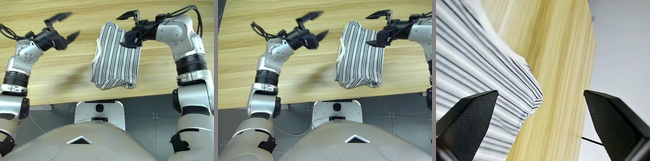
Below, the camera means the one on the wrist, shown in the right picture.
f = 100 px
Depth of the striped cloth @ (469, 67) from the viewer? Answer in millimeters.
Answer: 155 mm
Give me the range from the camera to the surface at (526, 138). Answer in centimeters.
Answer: 25.9 cm
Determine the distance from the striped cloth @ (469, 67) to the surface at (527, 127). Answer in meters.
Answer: 0.184 m
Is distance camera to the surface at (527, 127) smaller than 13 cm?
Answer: No
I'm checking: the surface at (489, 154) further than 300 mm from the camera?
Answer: No
